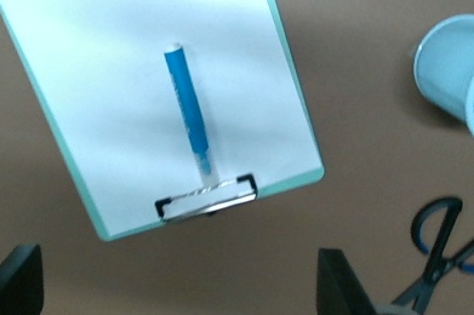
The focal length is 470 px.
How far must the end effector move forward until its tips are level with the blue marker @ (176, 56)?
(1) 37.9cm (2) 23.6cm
2
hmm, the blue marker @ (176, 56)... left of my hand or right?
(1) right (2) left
2
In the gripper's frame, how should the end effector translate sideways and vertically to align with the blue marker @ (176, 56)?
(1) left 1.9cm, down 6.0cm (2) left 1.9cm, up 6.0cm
2
